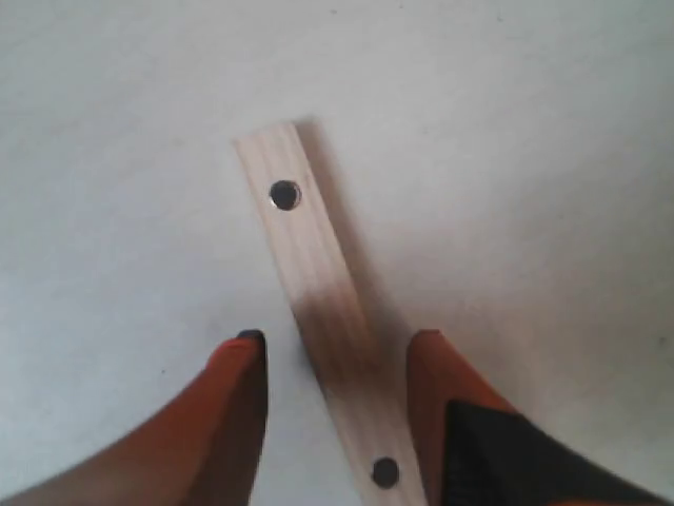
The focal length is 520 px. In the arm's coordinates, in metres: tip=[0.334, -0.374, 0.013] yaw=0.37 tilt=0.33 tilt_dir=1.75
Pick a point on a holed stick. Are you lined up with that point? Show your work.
Holed stick: at (317, 306)
Spot straight below the gripper: (339, 356)
Gap right in the picture ≈ -0.006 m
Gap up in the picture ≈ 0.013 m
Picture right, in the arm's axes = (cos(yaw), sin(yaw)) = (cos(0.37), sin(0.37)) = (0.932, 0.362)
Picture up, in the arm's axes = (-sin(yaw), cos(yaw)) = (-0.362, 0.932)
Move = gap right × picture right + gap up × picture up = -0.006 × (0.932, 0.362) + 0.013 × (-0.362, 0.932) = (-0.010, 0.010) m
Target = tip + move = (0.334, -0.374) + (-0.010, 0.010) = (0.324, -0.364) m
Length of the move = √((-0.010)² + 0.010²) = 0.014 m
Lined up (within 0.02 m)? 0.014 < 0.02, so yes
